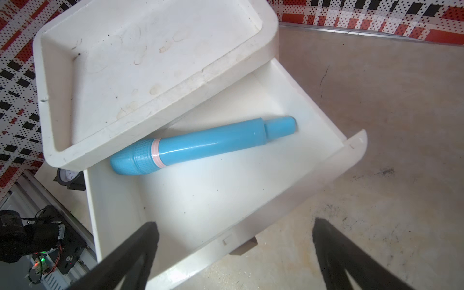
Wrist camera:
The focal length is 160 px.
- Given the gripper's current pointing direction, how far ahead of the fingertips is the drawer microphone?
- About 11.2 centimeters, forward only.
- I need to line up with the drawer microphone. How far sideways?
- Close to 3.2 centimeters to the left.
